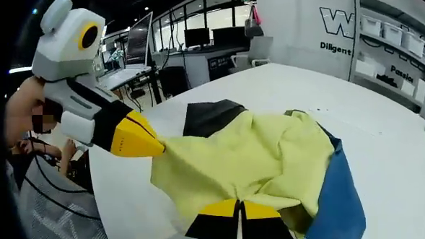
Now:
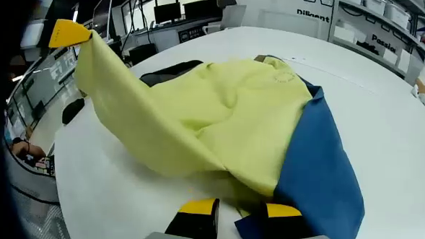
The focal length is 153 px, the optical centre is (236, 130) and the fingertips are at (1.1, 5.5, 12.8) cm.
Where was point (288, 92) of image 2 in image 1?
[316, 145]
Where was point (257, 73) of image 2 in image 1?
[290, 127]
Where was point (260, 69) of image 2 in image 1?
[292, 123]
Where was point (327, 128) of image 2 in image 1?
[344, 175]
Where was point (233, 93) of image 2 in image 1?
[277, 148]
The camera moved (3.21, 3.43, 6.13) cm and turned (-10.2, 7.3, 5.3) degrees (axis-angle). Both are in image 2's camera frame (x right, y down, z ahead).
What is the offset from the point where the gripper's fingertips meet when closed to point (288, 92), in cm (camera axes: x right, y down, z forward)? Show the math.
In image 1: (316, 145)
Lens distortion: too large to triangulate
Estimated depth ≈ 19.8 cm
Right of the camera ≈ 7.1 cm
Down from the camera ≈ -5.4 cm
From the fingertips = (right, down, depth) − fingertips = (7.1, -5.4, 19.8) − (1.1, 5.5, 12.8) = (6.0, -10.9, 7.0) cm
If I closed now, would that point be between the fingertips? no
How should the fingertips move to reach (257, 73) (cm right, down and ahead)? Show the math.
In image 1: (290, 127)
Lens distortion: too large to triangulate
Estimated depth ≈ 23.9 cm
Right of the camera ≈ 3.4 cm
Down from the camera ≈ -9.6 cm
From the fingertips = (right, down, depth) − fingertips = (3.4, -9.6, 23.9) − (1.1, 5.5, 12.8) = (2.3, -15.1, 11.1) cm
If I closed now, would that point be between the fingertips? no
